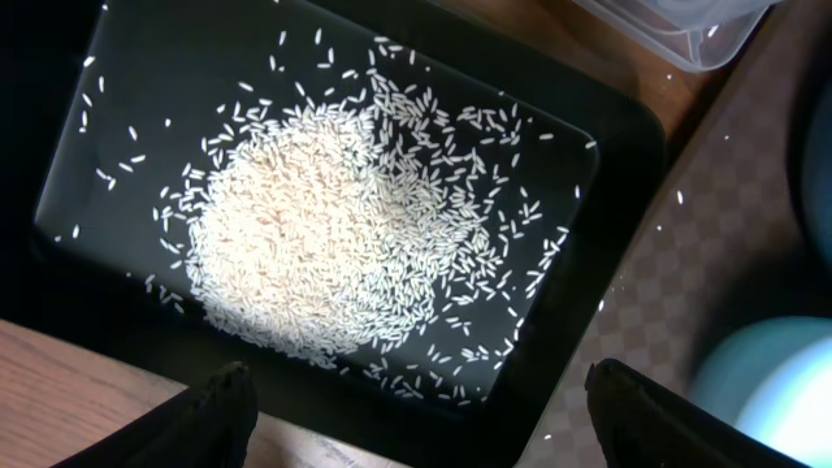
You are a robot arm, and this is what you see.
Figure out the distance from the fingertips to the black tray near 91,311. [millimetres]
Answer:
Looks like 185 mm.
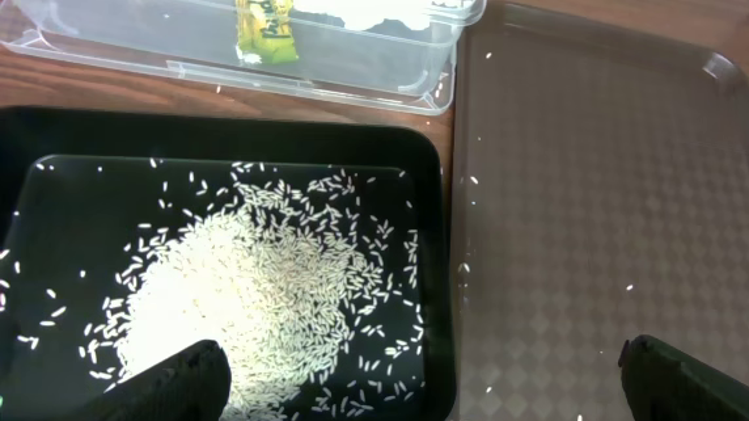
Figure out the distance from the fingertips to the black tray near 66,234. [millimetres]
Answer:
Looks like 271 mm.
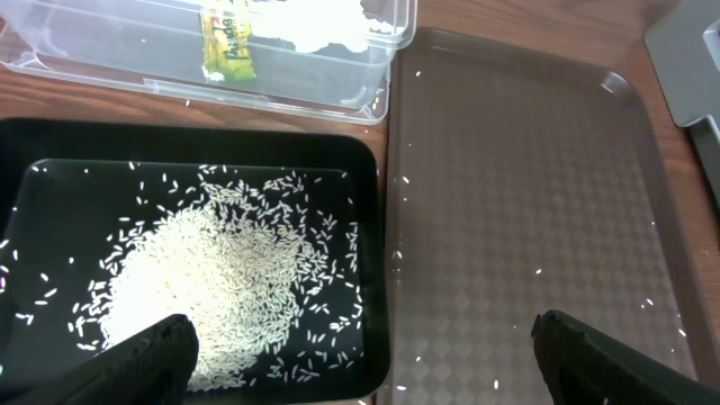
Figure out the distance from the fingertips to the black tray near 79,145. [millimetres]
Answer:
Looks like 283 mm.
